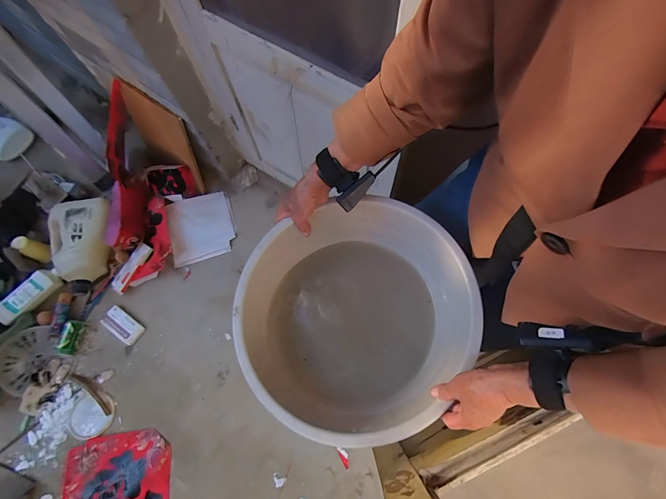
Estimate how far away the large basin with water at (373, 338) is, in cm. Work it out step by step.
Opposite edges: (366, 195), (366, 447)
True size ≈ 41.4 cm
Apparent size = 447 − 195 = 252 px
Focal length ≈ 320 px
Distance = focal length × true size ÷ apparent size = 320 × 41.4 ÷ 252 = 52.6 cm
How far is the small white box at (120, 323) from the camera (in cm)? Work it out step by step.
Opposite edges: (106, 312), (138, 339)
True size ≈ 15.4 cm
Apparent size = √((138 − 106)² + (339 − 312)²) = 42 px
Distance = focal length × true size ÷ apparent size = 320 × 15.4 ÷ 42 = 117.3 cm
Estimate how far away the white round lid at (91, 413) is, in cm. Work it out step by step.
Opposite edges: (85, 391), (85, 440)
True size ≈ 16.4 cm
Apparent size = 440 − 391 = 49 px
Distance = focal length × true size ÷ apparent size = 320 × 16.4 ÷ 49 = 107.1 cm
